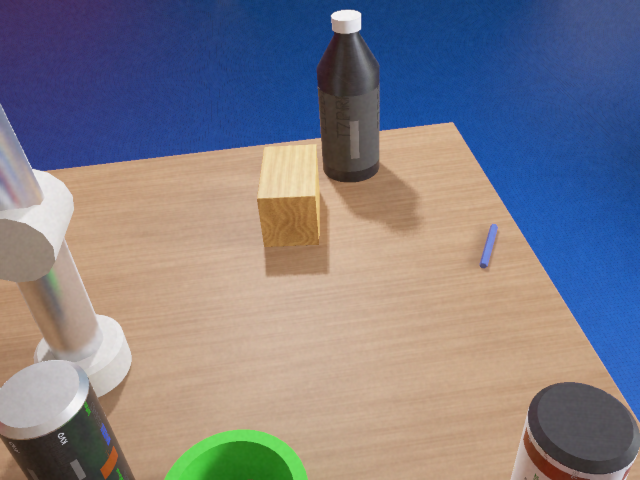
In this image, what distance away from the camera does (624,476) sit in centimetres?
30.4

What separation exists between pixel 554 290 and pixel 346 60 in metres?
0.304

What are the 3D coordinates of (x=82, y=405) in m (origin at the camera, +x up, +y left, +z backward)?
(-0.091, 0.130, -0.342)

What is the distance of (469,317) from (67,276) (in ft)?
1.087

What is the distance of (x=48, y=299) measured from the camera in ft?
1.469

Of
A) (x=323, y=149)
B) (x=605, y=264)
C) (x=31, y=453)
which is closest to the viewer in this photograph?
(x=31, y=453)

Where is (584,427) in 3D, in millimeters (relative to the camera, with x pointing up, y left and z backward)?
(-92, -130, -308)

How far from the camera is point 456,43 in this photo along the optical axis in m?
2.572

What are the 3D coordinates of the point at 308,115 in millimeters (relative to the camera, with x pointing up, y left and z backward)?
(432, 40, -2167)

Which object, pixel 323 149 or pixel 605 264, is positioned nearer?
pixel 323 149

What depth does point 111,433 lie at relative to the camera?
0.381 metres

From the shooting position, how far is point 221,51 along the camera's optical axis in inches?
104.52

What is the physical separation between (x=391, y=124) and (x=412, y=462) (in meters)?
1.735

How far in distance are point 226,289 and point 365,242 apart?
149 mm

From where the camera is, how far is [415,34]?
2.672 m

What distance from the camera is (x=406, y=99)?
2216mm

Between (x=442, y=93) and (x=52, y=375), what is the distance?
2061 millimetres

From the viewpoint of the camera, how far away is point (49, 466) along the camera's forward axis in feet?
1.130

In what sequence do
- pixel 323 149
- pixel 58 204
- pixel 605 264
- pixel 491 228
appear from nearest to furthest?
pixel 58 204 → pixel 491 228 → pixel 323 149 → pixel 605 264

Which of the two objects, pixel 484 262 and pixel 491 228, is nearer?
pixel 484 262

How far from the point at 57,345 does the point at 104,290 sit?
0.432 ft

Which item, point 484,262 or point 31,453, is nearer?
point 31,453

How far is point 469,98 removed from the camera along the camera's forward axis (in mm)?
2193
